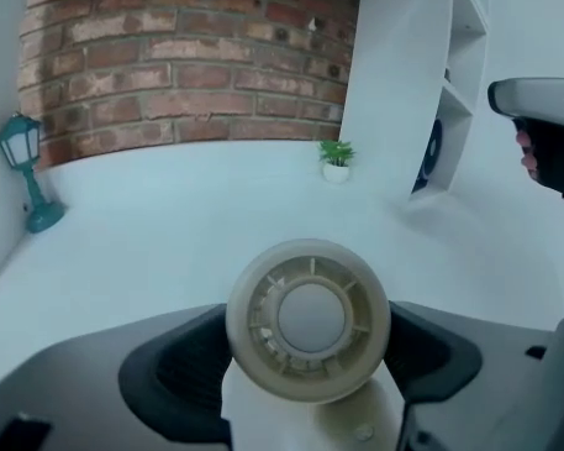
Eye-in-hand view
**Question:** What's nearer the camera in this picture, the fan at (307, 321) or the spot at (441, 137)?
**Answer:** fan at (307, 321)

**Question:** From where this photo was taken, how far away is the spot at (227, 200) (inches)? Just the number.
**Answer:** 12.6

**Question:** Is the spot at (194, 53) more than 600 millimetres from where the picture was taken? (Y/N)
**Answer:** N

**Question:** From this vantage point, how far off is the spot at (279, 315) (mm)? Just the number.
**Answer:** 86

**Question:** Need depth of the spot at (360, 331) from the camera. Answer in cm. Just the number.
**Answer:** 8.1

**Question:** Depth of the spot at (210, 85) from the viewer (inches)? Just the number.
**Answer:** 13.4

